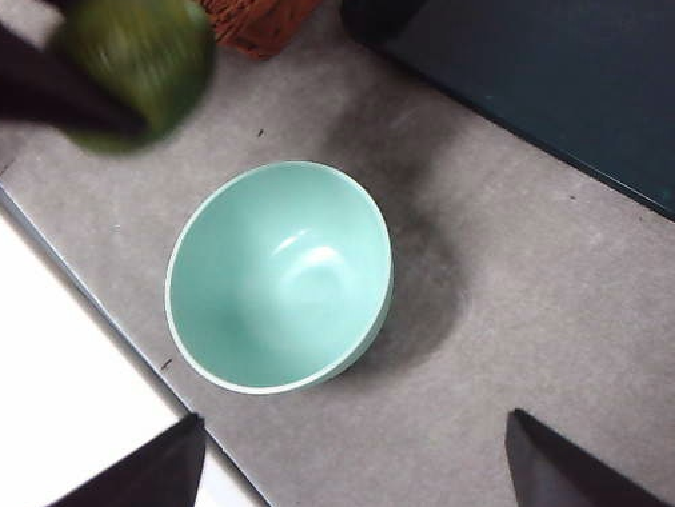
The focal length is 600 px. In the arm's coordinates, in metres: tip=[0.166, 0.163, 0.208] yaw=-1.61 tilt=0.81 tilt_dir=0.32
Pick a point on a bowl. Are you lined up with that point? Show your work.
Bowl: pixel (280, 271)
Spot straight below the gripper: (488, 486)
Gap right in the picture ≈ -0.109 m
Gap up in the picture ≈ 0.119 m
Picture right, in the arm's axes = (cos(yaw), sin(yaw)) = (cos(-1.61), sin(-1.61)) = (-0.039, -0.999)
Picture up, in the arm's axes = (-sin(yaw), cos(yaw)) = (0.999, -0.039)
Move = gap right × picture right + gap up × picture up = -0.109 × (-0.039, -0.999) + 0.119 × (0.999, -0.039) = (0.123, 0.104) m
Target = tip + move = (0.166, 0.163) + (0.123, 0.104) = (0.289, 0.267) m
Length of the move = √(0.123² + 0.104²) = 0.161 m
Lined up (within 0.02 m)? 0.161 ≥ 0.02, so no
